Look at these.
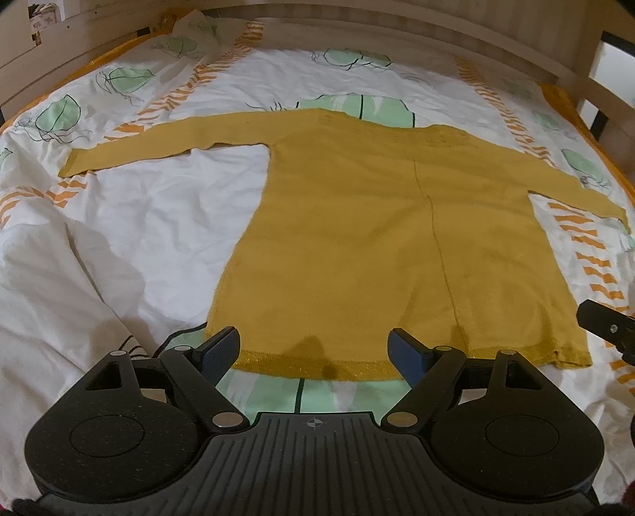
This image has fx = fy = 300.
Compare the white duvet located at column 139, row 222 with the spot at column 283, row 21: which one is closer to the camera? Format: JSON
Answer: {"value": "white duvet located at column 139, row 222"}
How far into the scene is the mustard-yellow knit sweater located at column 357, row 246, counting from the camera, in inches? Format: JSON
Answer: {"value_in": 11.1}
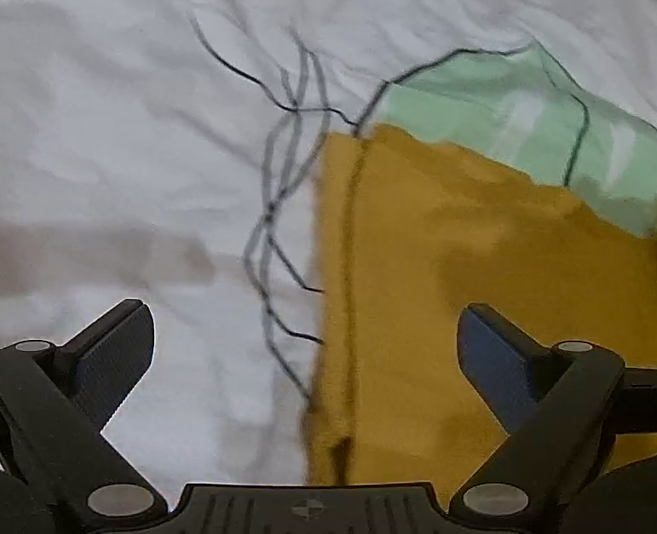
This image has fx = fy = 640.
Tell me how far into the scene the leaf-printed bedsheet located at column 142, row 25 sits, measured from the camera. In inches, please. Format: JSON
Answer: {"value_in": 11.0}
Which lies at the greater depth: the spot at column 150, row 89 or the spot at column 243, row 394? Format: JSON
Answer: {"value": "spot at column 150, row 89"}
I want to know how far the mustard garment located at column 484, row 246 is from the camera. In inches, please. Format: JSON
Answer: {"value_in": 12.0}
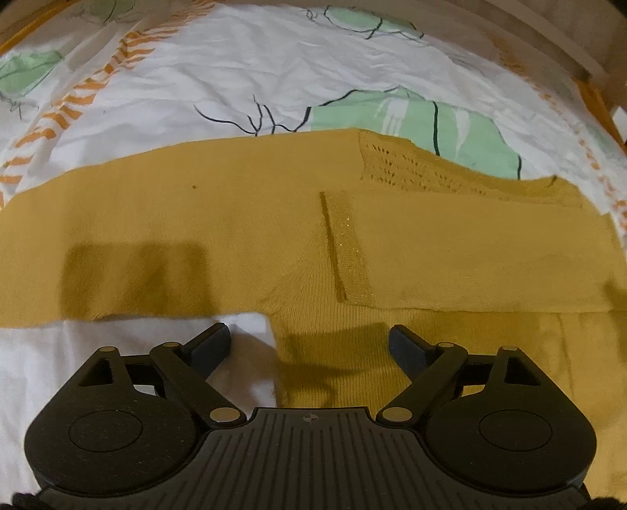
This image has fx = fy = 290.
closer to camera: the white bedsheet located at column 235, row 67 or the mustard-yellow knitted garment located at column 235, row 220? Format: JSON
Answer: {"value": "mustard-yellow knitted garment"}
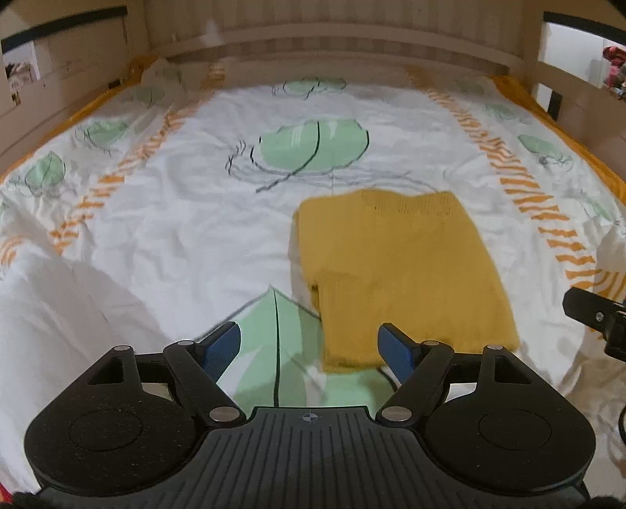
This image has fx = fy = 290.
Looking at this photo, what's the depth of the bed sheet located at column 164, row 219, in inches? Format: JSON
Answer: {"value_in": 15.2}
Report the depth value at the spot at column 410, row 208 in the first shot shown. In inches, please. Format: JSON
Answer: {"value_in": 12.6}
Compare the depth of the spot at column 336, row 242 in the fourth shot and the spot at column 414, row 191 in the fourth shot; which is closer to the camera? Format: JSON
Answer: {"value": "spot at column 336, row 242 in the fourth shot"}
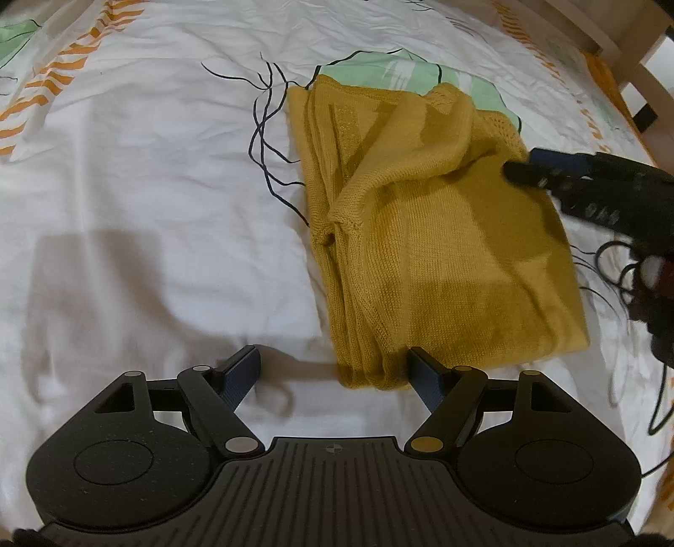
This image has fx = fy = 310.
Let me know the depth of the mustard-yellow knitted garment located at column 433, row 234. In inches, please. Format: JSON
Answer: {"value_in": 6.4}
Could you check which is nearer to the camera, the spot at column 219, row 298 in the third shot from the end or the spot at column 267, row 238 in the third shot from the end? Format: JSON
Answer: {"value": "spot at column 219, row 298 in the third shot from the end"}
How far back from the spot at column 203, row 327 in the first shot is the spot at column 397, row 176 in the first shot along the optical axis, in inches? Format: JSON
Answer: {"value_in": 5.6}
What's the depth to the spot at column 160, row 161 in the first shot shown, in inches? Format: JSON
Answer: {"value_in": 14.6}
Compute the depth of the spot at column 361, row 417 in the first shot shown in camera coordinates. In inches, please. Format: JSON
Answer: {"value_in": 2.5}
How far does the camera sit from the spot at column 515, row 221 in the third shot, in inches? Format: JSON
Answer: {"value_in": 7.7}
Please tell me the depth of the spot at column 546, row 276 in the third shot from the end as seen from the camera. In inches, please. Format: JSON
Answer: {"value_in": 6.7}
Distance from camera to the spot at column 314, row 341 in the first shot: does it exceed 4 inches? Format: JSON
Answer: {"value": true}
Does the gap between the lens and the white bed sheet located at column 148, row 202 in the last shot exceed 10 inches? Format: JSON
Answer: {"value": false}
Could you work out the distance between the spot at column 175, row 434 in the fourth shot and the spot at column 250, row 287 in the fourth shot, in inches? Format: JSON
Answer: {"value_in": 9.7}
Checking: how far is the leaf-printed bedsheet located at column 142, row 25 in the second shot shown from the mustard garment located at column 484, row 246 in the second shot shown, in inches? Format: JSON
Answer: {"value_in": 7.8}
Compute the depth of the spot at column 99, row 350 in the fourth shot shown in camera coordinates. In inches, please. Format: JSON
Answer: {"value_in": 9.1}
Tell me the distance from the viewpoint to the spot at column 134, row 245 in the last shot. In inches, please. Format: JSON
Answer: {"value_in": 5.4}
